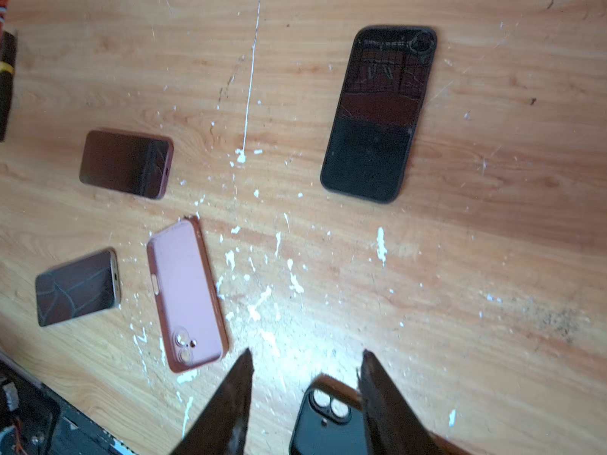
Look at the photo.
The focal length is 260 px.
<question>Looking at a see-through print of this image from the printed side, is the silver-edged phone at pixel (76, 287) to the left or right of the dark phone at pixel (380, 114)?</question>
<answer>left</answer>
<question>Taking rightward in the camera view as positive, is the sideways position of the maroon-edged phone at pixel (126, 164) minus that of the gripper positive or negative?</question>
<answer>negative</answer>
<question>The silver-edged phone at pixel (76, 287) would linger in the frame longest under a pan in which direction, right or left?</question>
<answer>left</answer>
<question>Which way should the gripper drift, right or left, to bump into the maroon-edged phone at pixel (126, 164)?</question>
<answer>left</answer>
